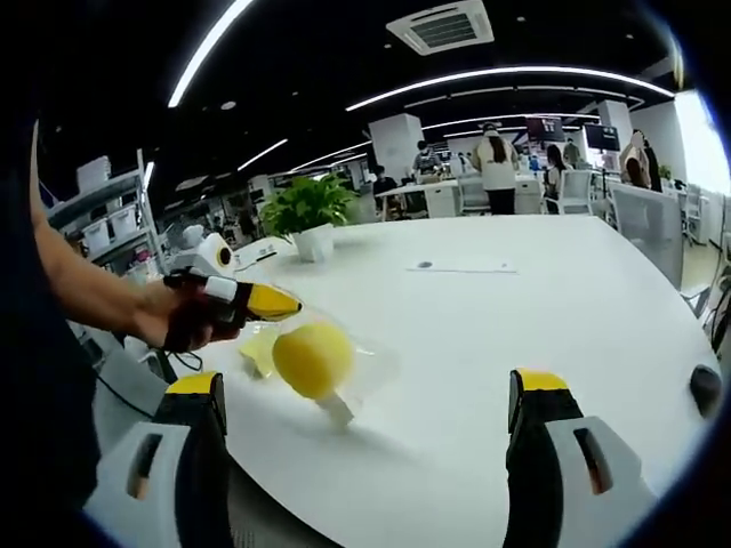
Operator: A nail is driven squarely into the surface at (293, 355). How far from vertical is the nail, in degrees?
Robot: 54 deg
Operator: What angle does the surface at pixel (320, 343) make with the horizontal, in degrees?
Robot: 44 deg
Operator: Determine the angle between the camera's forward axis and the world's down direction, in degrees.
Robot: 68 deg
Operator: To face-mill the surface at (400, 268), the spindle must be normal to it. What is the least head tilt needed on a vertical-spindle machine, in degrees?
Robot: 0 deg
